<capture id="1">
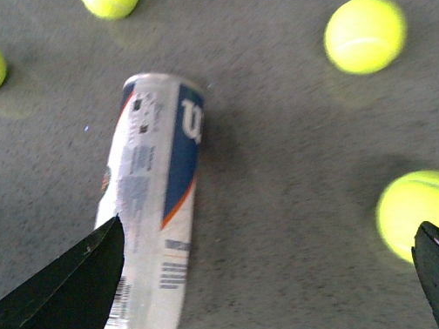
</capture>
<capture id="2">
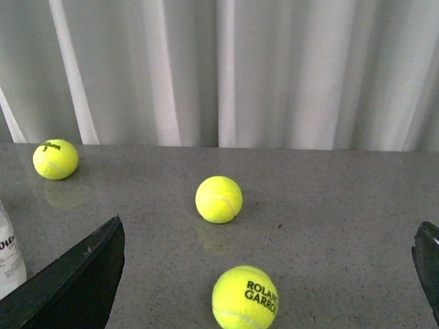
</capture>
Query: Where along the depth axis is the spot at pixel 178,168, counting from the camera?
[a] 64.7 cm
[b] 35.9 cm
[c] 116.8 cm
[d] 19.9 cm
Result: [a]
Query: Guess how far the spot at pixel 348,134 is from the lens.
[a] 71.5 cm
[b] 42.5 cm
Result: [a]
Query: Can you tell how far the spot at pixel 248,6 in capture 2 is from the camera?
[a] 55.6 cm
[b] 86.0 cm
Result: [a]
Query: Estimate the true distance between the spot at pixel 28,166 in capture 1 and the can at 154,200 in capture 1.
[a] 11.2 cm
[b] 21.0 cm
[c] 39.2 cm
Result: [b]
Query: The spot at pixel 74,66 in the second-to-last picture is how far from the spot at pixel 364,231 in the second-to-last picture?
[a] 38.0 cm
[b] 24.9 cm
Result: [a]
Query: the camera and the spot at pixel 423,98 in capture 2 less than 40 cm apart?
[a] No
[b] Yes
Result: [a]
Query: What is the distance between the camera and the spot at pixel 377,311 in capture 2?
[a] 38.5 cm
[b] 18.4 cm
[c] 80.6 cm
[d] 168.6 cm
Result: [a]
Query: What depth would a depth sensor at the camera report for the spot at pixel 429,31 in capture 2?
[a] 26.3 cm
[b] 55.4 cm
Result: [b]
